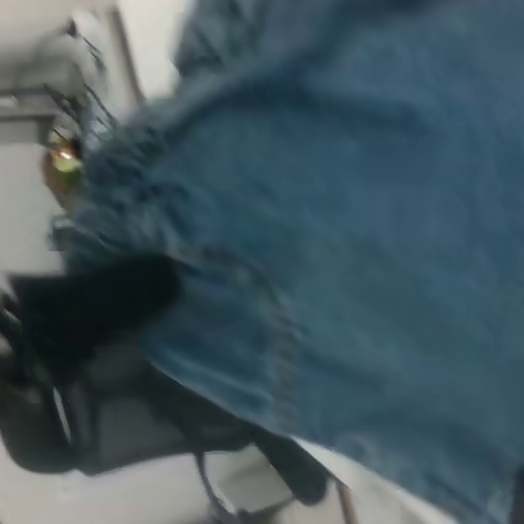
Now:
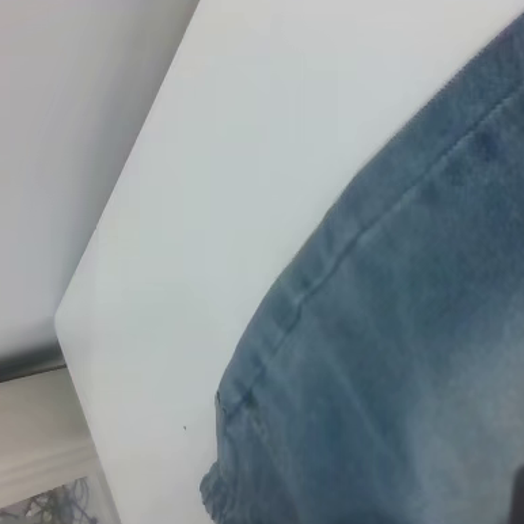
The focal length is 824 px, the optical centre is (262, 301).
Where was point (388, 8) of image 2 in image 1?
out of view
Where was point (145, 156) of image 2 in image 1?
out of view
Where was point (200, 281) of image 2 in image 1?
out of view
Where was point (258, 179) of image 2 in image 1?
out of view
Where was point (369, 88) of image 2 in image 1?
out of view
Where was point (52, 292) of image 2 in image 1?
out of view
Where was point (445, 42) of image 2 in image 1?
out of view
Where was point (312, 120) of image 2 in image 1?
out of view
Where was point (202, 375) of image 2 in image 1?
out of view
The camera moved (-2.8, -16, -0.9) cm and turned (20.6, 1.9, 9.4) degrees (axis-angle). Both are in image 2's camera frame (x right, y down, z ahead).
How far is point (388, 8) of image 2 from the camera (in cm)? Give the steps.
Match in image 1: out of view, so can't triangulate
Estimated depth ≈ 25.9 cm
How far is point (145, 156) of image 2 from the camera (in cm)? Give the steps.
Match in image 1: out of view, so can't triangulate
Estimated depth ≈ 50.0 cm
